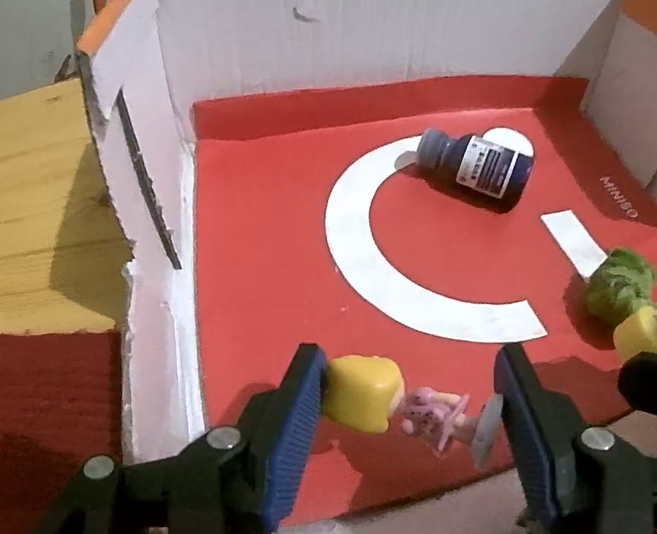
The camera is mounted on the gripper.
<question>How far is pixel (202, 454) from where the picture was taken?</question>
<answer>7.9 centimetres from the camera.</answer>
<question>Find the real distance, not the image one, between pixel (312, 417) and pixel (624, 77).</question>
<answer>approx 27.3 centimetres</answer>
<question>Estimate the distance that separates pixel (202, 454) and pixel (183, 352).</question>
<answer>I get 9.2 centimetres.</answer>
<question>Where along the depth axis is pixel (544, 298), counting from the camera?</question>
<answer>About 17.7 centimetres.</answer>
